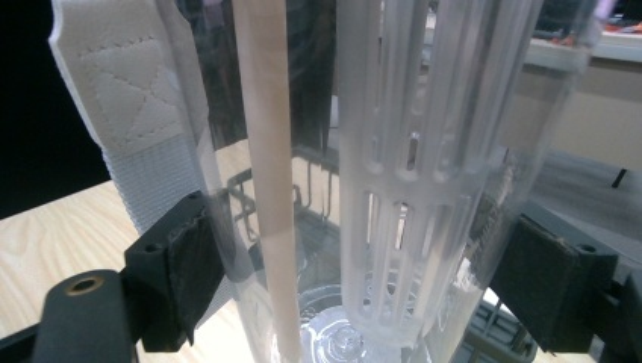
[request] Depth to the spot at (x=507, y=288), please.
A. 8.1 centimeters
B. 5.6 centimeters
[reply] A
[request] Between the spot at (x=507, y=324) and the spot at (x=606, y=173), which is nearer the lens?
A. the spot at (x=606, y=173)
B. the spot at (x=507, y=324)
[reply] B
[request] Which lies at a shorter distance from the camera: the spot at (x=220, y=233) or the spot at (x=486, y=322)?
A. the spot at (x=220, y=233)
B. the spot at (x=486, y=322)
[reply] A
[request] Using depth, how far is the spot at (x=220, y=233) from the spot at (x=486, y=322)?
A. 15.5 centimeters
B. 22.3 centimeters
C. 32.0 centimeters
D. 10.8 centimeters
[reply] B
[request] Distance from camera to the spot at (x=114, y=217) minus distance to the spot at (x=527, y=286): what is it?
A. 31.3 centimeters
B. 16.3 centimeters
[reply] A
